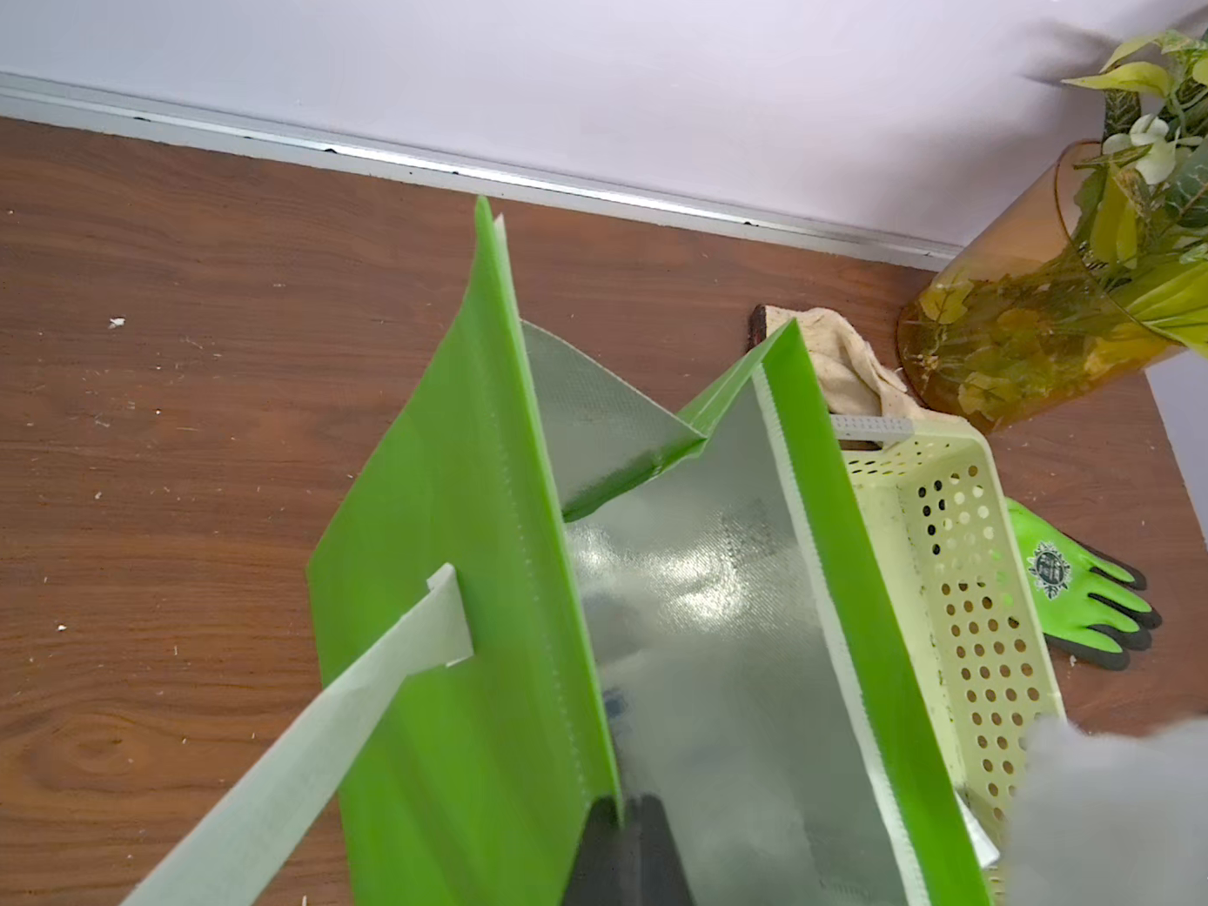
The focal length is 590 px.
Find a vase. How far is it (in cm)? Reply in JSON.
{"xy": [1017, 332], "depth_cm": 46.7}
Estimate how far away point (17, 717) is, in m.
0.30
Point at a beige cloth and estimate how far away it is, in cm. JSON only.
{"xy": [861, 386], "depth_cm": 50.1}
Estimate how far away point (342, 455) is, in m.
0.38
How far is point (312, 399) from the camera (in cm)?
38.9
